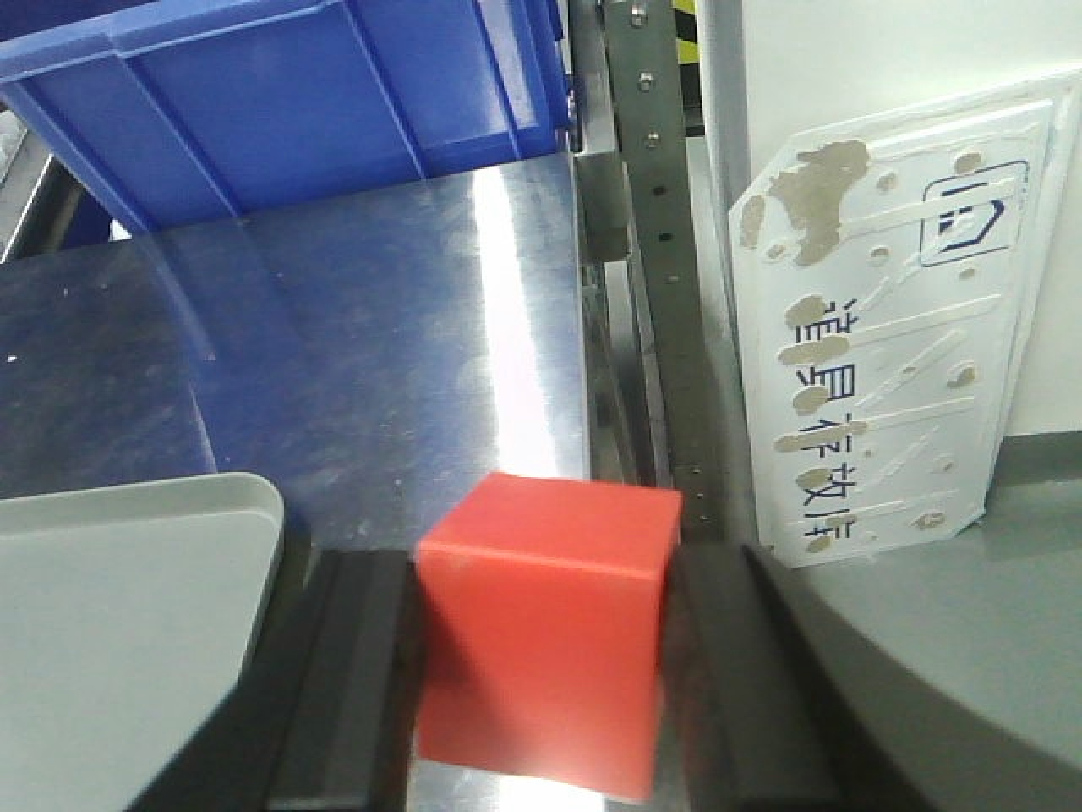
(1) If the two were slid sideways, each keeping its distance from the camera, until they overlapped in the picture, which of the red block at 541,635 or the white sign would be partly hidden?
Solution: the white sign
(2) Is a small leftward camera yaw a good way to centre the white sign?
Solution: no
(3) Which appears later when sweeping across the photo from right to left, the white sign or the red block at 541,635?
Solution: the red block
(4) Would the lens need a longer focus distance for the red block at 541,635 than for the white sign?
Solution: no
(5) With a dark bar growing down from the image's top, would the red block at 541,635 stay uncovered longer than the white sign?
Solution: yes
